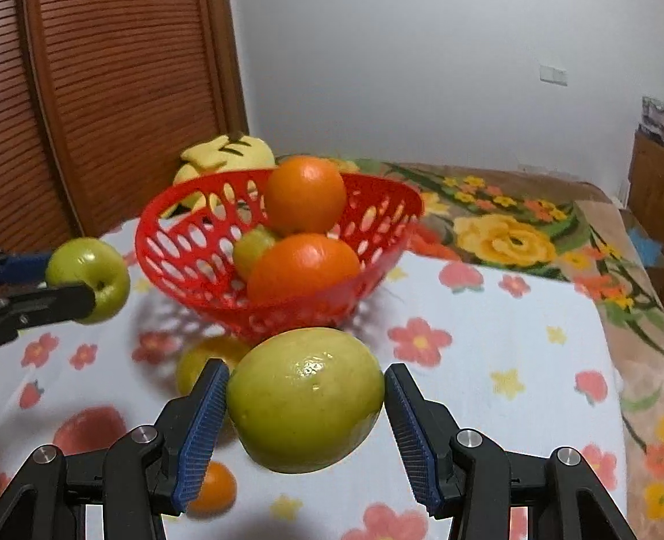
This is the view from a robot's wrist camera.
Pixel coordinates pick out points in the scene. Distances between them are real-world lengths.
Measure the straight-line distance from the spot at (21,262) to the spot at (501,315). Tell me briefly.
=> 383 millimetres
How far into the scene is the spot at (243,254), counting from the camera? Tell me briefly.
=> 323 millimetres.
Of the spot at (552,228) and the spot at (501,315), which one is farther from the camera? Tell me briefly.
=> I'd go with the spot at (552,228).
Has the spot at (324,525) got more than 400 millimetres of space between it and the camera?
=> no
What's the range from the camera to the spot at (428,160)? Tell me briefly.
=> 2023 millimetres from the camera.
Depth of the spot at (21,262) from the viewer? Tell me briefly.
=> Roughly 156 millimetres.
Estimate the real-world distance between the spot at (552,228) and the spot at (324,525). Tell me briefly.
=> It's about 1080 millimetres.
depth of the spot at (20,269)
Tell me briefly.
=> 157 millimetres, roughly.
